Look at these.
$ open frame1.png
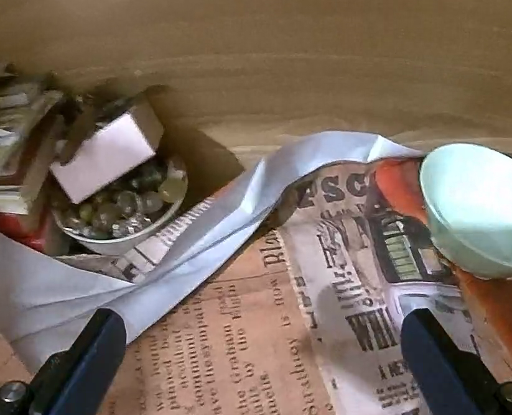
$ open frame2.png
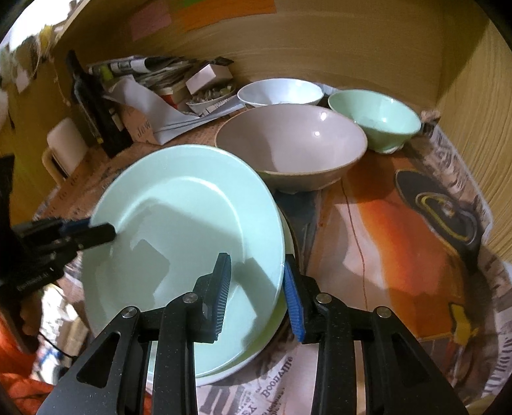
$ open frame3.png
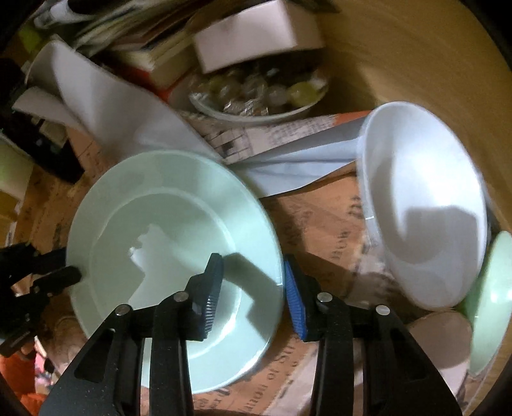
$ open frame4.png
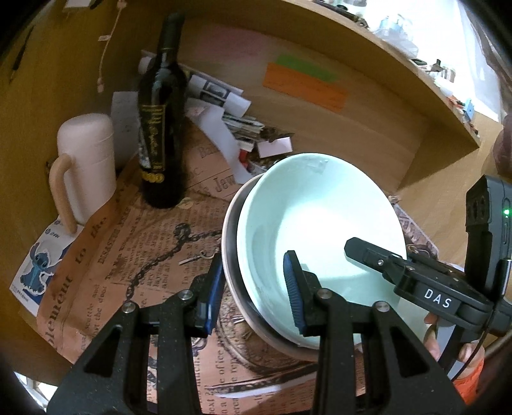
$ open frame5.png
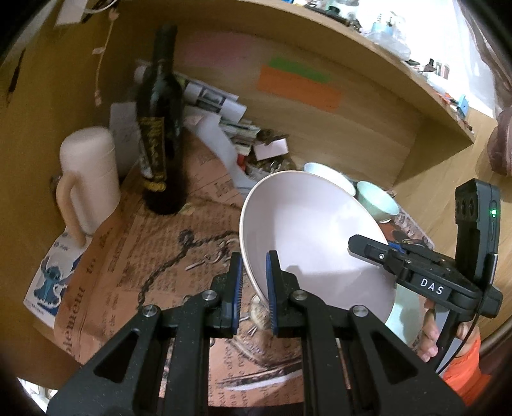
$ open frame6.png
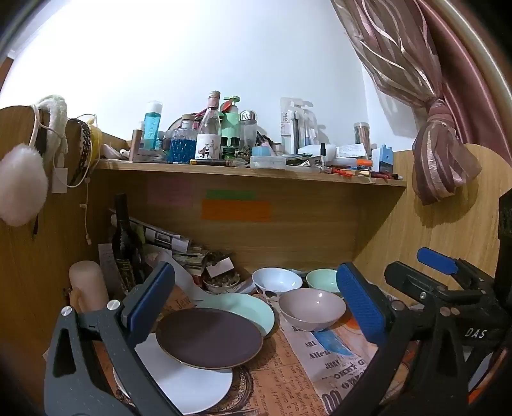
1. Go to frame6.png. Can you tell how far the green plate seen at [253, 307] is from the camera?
446 mm.
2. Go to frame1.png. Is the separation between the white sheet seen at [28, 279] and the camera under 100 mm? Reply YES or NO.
NO.
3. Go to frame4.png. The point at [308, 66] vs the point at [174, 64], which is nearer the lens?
The point at [174, 64].
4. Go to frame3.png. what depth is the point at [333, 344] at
50 mm.
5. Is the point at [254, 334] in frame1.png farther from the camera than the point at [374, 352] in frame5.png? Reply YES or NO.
YES.
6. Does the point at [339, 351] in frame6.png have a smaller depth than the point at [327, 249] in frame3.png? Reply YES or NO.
NO.
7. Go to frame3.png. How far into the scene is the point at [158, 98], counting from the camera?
129 mm.
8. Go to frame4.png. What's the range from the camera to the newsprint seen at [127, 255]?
201 mm.
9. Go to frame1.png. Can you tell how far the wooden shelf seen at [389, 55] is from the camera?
292 mm.
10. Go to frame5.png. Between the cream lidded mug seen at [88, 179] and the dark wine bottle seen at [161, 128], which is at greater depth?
The dark wine bottle.
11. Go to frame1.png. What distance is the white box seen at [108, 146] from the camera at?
232 mm.
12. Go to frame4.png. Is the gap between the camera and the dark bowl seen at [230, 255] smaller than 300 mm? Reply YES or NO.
YES.
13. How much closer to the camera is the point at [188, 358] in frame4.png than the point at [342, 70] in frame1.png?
253 mm.
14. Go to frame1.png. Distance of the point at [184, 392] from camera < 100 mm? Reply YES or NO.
NO.
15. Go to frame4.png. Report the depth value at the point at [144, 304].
155 mm.
